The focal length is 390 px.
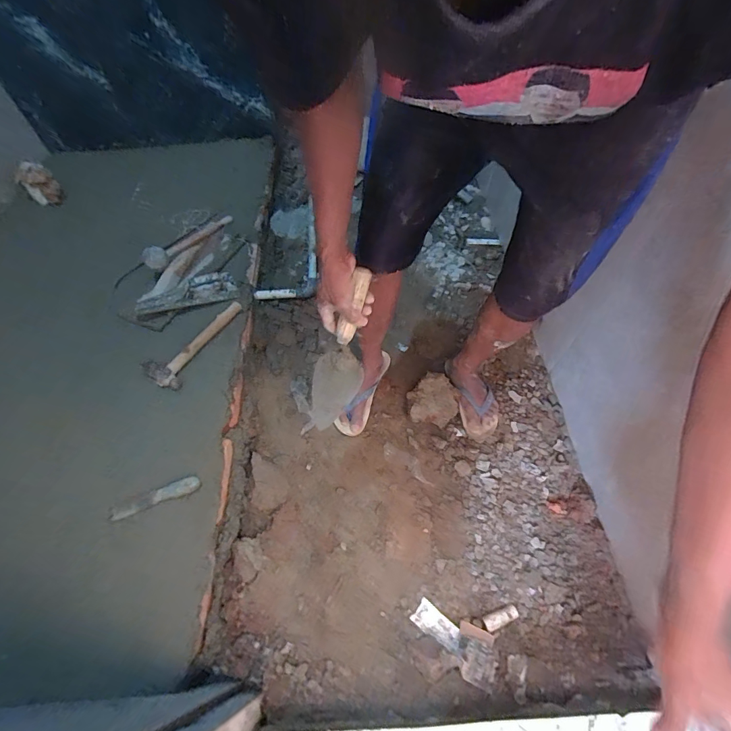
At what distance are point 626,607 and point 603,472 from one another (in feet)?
0.893

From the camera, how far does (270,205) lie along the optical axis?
4.946ft

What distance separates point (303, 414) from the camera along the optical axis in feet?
3.283

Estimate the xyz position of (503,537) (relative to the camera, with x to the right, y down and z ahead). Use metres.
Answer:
(0.308, 0.384, 0.864)

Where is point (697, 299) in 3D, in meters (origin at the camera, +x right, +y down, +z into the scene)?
(0.530, -0.106, 0.614)

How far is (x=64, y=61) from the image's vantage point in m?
1.490

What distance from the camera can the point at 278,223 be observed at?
4.941ft

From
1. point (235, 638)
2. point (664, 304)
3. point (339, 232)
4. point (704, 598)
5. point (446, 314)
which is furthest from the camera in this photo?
point (446, 314)

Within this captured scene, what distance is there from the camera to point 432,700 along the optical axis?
0.704 m

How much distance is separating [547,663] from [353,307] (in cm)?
75.9

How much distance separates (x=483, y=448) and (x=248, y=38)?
5.760ft

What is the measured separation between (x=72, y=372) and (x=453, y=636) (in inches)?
41.80

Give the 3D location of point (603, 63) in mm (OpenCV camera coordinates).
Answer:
(152, -193, 244)

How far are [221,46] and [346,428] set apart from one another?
5.085 feet

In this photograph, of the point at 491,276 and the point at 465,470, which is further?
the point at 491,276

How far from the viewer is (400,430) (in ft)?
3.192

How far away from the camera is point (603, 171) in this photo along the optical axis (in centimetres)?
54.2

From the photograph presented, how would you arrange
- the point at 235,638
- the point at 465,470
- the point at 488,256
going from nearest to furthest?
the point at 235,638 < the point at 465,470 < the point at 488,256

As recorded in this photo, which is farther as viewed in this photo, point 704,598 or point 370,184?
point 370,184

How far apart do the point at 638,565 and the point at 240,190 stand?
161.9 cm

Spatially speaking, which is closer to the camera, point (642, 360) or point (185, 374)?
point (642, 360)

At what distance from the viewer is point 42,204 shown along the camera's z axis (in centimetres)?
145.5

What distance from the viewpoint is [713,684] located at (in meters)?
0.315
